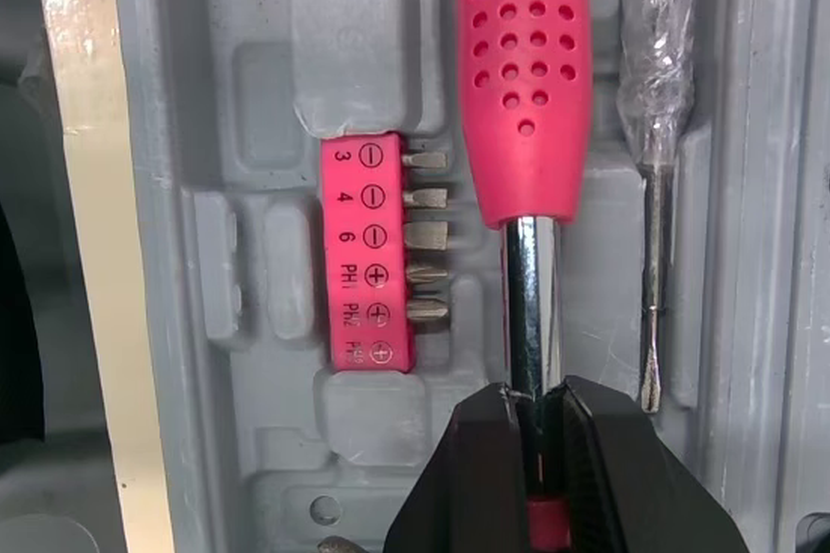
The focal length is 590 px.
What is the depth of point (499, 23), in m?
0.09
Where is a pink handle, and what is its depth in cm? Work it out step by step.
Pixel: (524, 29)
Opposite edges: (461, 105), (589, 102)
Size in pixels = sqrt((589 - 461)^2 + (105 - 102)^2) = 128 px
Actual size: about 2.1 cm
Depth = focal length * actual size / size in pixels = 590 * 2.1 / 128 = 9.7 cm
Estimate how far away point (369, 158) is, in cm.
11.5
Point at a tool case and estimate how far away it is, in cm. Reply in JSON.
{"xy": [289, 451], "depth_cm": 13.3}
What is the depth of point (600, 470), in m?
0.07
